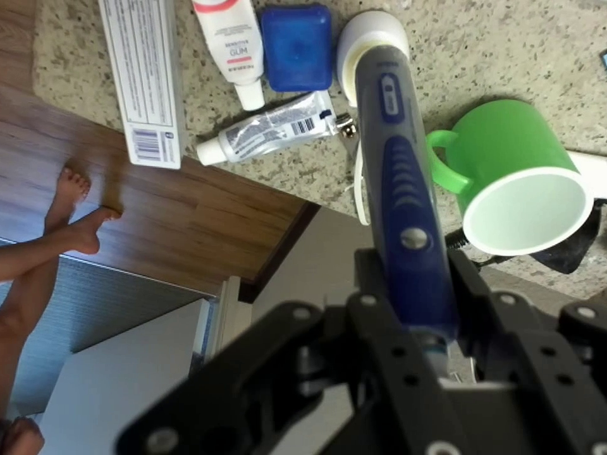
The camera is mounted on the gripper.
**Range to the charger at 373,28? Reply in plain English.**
The depth is 0.268 m.

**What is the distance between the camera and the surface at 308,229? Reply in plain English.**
Estimated at 1.668 m.

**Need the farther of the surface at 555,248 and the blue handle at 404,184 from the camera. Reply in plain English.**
the surface at 555,248

